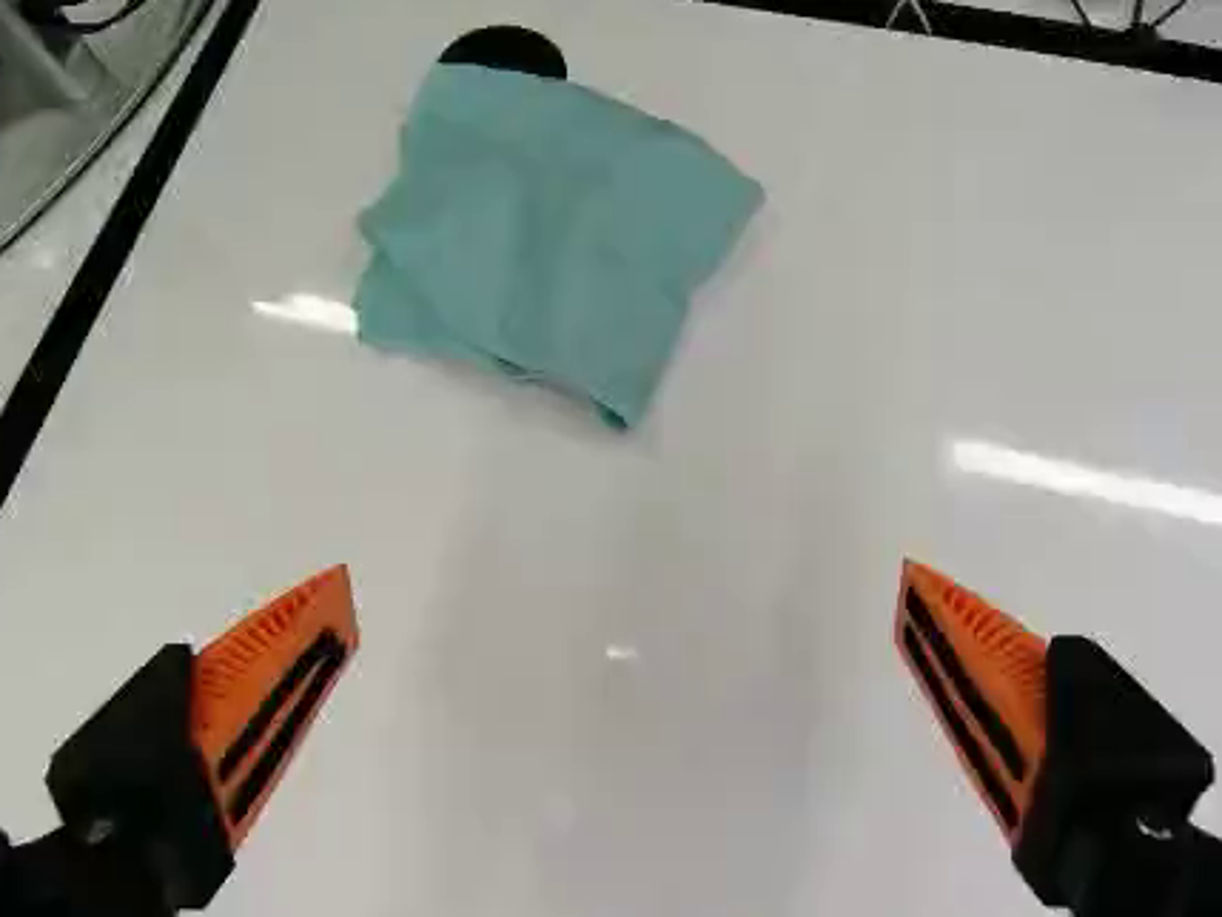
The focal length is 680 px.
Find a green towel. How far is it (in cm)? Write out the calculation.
Location: (548, 226)
Edge pixels: (394, 180), (688, 304)
Size in pixels = sqrt((688 - 394)^2 + (304 - 180)^2) = 319 px
Real size ≈ 18.8 cm
Distance = focal length * real size / size in pixels = 680 * 18.8 / 319 = 40.1 cm
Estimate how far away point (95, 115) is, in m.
0.484
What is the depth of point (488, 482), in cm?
36.3
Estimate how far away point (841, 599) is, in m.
0.345
